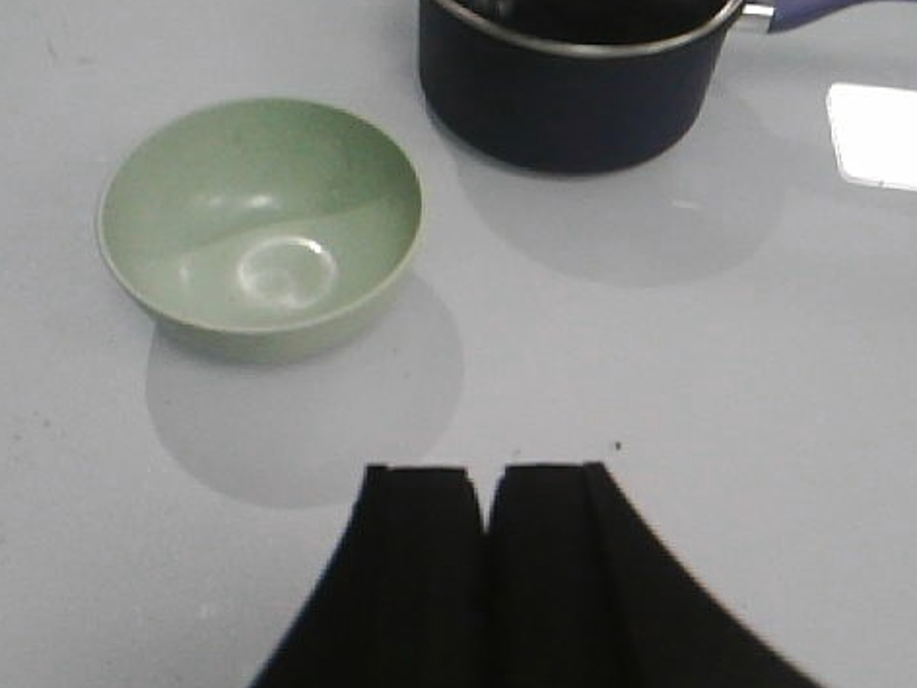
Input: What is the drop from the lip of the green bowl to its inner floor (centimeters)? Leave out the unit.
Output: 5.3
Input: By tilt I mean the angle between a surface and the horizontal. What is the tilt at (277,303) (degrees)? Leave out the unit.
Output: 2
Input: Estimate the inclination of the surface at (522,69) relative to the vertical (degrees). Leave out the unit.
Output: 6
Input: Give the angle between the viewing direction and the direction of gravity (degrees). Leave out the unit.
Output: 34
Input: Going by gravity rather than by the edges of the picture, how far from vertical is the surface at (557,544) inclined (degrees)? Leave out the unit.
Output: 58
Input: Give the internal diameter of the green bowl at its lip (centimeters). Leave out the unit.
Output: 13.2
